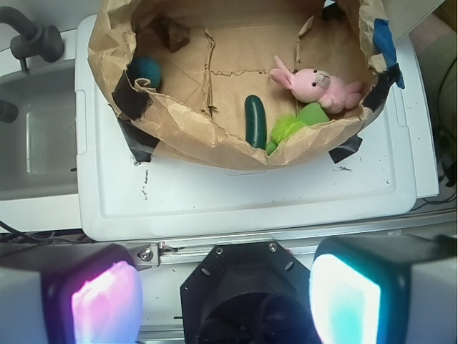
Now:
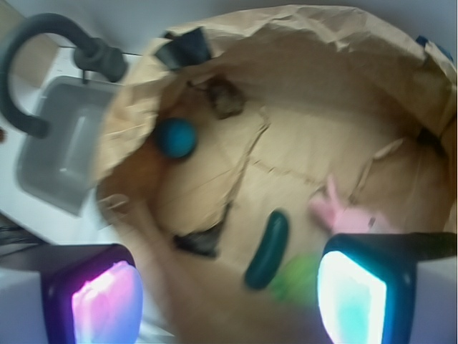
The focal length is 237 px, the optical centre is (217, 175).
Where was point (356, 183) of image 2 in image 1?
[293, 61]
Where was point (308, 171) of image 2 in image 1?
[257, 66]
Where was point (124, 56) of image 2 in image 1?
[61, 34]
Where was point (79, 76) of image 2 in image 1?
[19, 68]
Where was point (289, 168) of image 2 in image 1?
[244, 68]
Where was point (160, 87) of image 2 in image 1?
[130, 11]
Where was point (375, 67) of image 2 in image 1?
out of view
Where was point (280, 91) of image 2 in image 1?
[215, 14]
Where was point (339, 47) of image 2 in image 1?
out of view
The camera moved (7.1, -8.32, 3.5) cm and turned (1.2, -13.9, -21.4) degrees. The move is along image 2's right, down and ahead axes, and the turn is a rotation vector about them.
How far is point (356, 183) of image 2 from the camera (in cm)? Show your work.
In image 1: (293, 61)
Lens distortion: small
Without the rotation = (293, 61) rotated by (-1.2, 13.9, 21.4) degrees = (404, 103)
Disparity in y = 103 - 183 = -80 px
Pixels from centre = 103 - 175 = -72 px
Depth = (focal length * move down - pixels from centre * move ahead) / disparity = (237 * (-8.32) - (-72) * 3.5) / (-80) = (-1971.84 - (-252)) / (-80) = -1719.84 / (-80) = 21.5 cm
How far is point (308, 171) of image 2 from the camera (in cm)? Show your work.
In image 1: (257, 66)
Lens distortion: small
Without the rotation = (257, 66) rotated by (-1.2, 13.9, 21.4) degrees = (359, 97)
Disparity in y = 97 - 171 = -74 px
Pixels from centre = 97 - 175 = -78 px
Depth = (focal length * move down - pixels from centre * move ahead) / disparity = (237 * (-8.32) - (-78) * 3.5) / (-74) = (-1971.84 - (-273)) / (-74) = -1698.84 / (-74) = 23.0 cm
